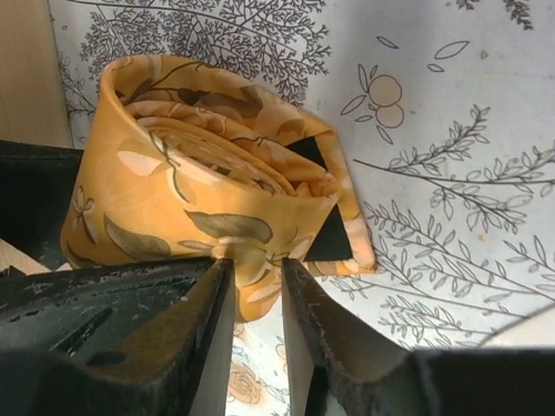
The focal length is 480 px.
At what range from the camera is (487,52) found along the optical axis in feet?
0.42

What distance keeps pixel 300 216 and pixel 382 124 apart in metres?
0.04

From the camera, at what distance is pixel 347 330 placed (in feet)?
0.29

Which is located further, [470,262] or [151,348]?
[470,262]

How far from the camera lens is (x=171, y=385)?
0.06 m

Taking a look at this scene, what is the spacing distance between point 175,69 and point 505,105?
9.9 centimetres

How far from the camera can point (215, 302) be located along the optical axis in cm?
10.6

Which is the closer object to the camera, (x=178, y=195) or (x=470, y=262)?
(x=178, y=195)

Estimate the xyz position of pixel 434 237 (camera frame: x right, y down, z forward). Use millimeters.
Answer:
(51, 10, 157)

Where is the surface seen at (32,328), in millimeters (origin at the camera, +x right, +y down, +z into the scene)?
(-64, 32, 123)

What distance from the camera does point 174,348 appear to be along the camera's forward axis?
78 millimetres

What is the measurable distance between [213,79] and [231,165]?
0.04 metres

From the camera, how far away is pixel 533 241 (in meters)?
0.14

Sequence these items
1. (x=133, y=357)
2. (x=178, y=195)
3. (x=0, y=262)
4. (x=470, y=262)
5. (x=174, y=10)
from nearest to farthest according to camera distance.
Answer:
1. (x=133, y=357)
2. (x=178, y=195)
3. (x=470, y=262)
4. (x=174, y=10)
5. (x=0, y=262)

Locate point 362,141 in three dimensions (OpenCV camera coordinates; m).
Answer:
(0.027, -0.022, 0.157)

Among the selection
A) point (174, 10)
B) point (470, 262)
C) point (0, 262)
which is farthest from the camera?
point (0, 262)

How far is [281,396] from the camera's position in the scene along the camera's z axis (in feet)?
0.77

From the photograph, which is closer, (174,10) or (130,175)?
(130,175)

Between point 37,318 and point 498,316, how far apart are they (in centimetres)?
13.8

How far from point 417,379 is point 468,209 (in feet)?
0.41

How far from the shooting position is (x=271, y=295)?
152mm

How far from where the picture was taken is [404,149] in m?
0.15
